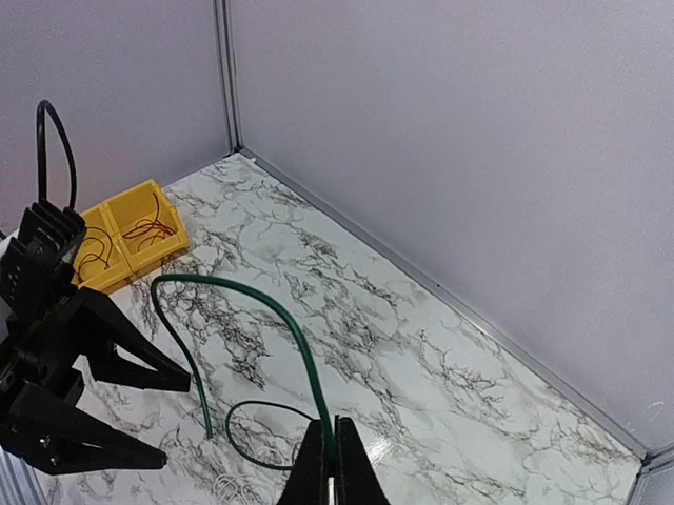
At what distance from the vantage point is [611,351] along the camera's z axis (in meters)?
0.404

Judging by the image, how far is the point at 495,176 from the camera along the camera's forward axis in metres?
0.449

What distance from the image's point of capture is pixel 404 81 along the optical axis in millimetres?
479

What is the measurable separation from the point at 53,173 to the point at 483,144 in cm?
83.4

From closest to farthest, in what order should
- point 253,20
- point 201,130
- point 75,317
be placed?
point 75,317 < point 253,20 < point 201,130

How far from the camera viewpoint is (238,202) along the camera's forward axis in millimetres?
764

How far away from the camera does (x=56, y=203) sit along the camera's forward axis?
2.194ft

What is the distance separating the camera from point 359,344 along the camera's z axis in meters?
0.541

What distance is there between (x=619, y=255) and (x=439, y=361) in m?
0.304

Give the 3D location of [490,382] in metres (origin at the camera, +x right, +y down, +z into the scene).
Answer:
(0.248, 0.204, 0.495)

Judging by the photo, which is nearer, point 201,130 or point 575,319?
point 575,319

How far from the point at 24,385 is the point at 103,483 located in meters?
0.370

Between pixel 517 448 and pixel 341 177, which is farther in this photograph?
pixel 341 177

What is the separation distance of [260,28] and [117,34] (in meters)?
0.305

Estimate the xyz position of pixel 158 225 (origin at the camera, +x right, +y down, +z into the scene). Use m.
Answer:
(-0.352, -0.050, 0.697)

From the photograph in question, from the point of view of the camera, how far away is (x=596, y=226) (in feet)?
1.187

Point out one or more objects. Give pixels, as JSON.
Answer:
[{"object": "thin dark green cable", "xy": [285, 314]}]

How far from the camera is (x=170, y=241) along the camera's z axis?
0.619 meters
